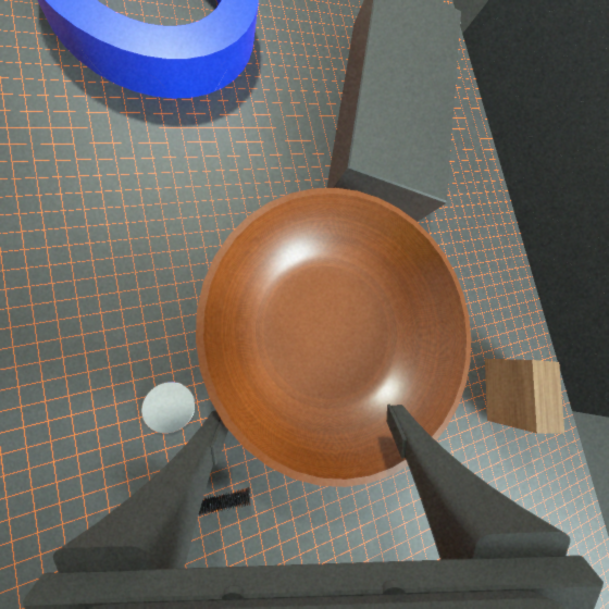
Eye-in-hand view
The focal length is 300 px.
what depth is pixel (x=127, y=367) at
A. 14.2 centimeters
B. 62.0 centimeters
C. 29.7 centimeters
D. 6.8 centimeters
A
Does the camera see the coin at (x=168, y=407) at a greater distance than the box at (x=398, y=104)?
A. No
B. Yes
A
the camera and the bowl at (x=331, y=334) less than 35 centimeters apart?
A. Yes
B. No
A
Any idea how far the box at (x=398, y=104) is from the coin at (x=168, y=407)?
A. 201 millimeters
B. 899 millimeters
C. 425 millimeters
A
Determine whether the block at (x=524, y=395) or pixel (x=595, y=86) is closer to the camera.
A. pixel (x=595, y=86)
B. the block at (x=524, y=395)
B
